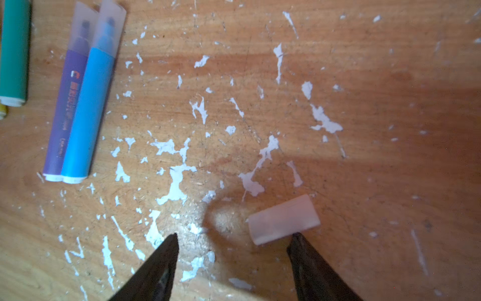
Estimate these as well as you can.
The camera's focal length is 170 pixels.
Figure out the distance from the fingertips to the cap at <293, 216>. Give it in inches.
1.5 inches
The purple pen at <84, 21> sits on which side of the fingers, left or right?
left
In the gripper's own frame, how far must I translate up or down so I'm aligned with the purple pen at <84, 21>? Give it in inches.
up by 4.3 inches
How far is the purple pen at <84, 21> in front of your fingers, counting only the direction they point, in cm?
10.4 centimetres
